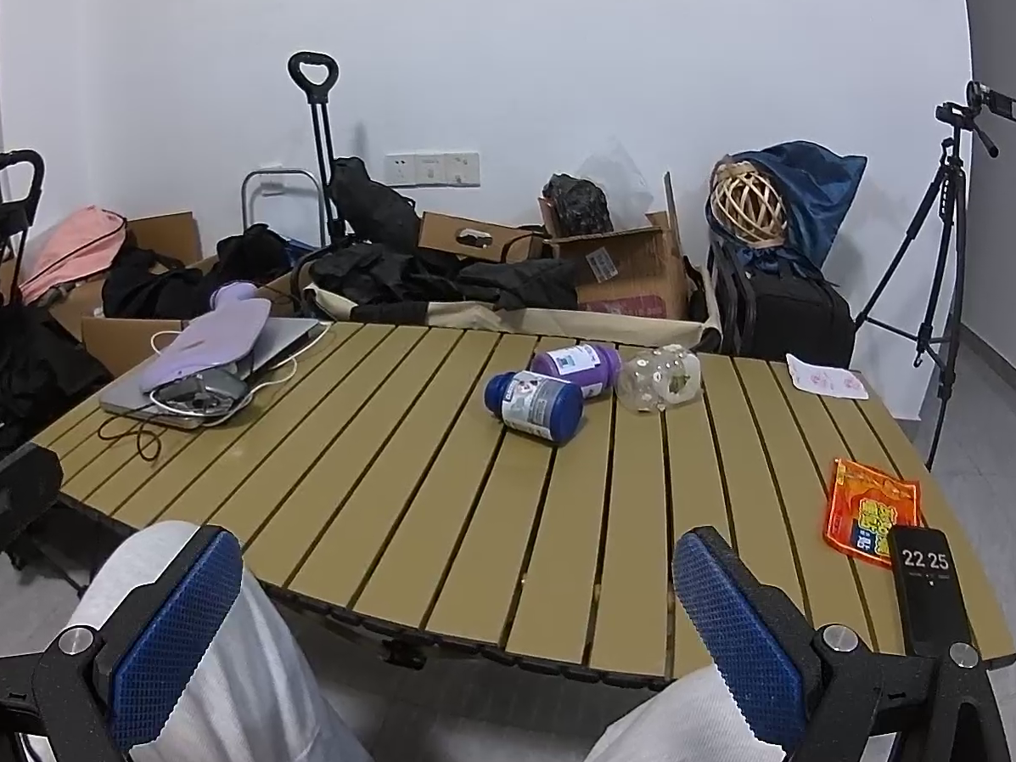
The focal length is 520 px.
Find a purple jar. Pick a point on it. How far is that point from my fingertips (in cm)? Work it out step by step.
Where the fingertips would meet: at (462, 519), depth ≈ 12.9 cm
Purple jar: at (591, 368), depth ≈ 57.9 cm
Forward = object depth - fingertip depth = 57.9 - 12.9 = 45.0 cm
Right of the fingertips ≈ 14.9 cm
Down from the fingertips ≈ -4.5 cm
Distance = sqrt(forward^2 + right^2 + down^2) = sqrt(45.0^2 + 14.9^2 + (-4.5)^2) = 47.6 cm
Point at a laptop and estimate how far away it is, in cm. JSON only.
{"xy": [284, 333], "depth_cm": 78.8}
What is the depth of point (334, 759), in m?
0.325
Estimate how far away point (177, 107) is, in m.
1.349
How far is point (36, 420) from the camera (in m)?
0.838
